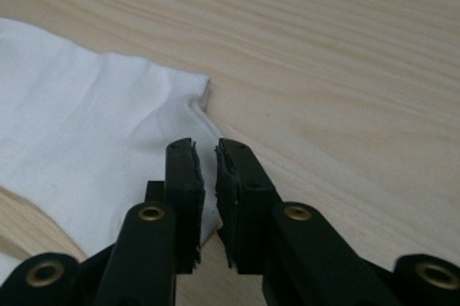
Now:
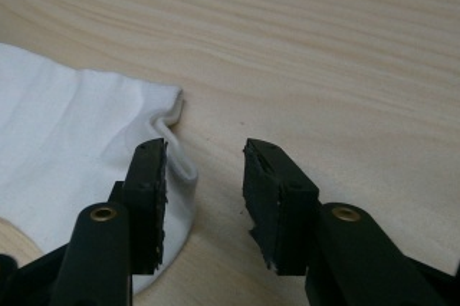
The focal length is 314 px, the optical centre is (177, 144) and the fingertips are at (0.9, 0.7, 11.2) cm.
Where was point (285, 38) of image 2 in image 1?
[306, 39]
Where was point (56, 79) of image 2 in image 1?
[78, 61]
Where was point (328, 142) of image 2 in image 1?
[350, 137]
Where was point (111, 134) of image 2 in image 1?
[139, 117]
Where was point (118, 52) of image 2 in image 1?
[141, 40]
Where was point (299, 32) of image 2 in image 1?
[319, 35]
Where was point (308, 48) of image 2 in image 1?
[327, 49]
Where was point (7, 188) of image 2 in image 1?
[26, 166]
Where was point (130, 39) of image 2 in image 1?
[152, 28]
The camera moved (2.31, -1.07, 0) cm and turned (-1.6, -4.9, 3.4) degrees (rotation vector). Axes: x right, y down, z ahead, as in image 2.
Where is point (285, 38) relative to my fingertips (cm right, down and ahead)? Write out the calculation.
Same point in image 1: (306, 39)
Lens distortion: small
Corrected for the turn = (306, 39) rotated by (1.6, 4.9, -3.4) degrees = (333, 16)
Parallax in x = 333 - 285 = 48 px
Pixels from centre = 333 - 177 = 156 px
Depth = (focal length × move right - pixels from centre × move ahead) / parallax = (314 × 2.31 - 156 × 0) / 48 = (725.34 - 0) / 48 = 725.34 / 48 = 15.1 cm
Right of the camera = (x - centre x) × depth / focal length = (285 - 177) × 15.1 / 314 = 5.2 cm
Down from the camera = (y - centre y) × depth / focal length = (38 - 144) × 15.1 / 314 = -5.1 cm
From the fingertips = (right, down, depth) - fingertips = (5.2, -5.1, 15.1) - (0.9, 0.7, 11.2) = (4.3, -5.8, 3.9) cm
Between the fingers? no
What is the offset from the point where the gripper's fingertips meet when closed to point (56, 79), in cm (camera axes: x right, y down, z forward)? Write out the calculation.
Same point in image 1: (78, 61)
Lens distortion: small
Corrected for the turn = (78, 61) rotated by (1.6, 4.9, -3.4) degrees = (101, 59)
Parallax in x = 101 - 56 = 45 px
Pixels from centre = 101 - 177 = -76 px
Depth = (focal length × move right - pixels from centre × move ahead) / parallax = (314 × 2.31 - (-76) × 0) / 45 = (725.34 - 0) / 45 = 725.34 / 45 = 16.1 cm
Right of the camera = (x - centre x) × depth / focal length = (56 - 177) × 16.1 / 314 = -6.2 cm
Down from the camera = (y - centre y) × depth / focal length = (79 - 144) × 16.1 / 314 = -3.3 cm
From the fingertips = (right, down, depth) - fingertips = (-6.2, -3.3, 16.1) - (0.9, 0.7, 11.2) = (-7.1, -4.0, 4.9) cm
Between the fingers? no
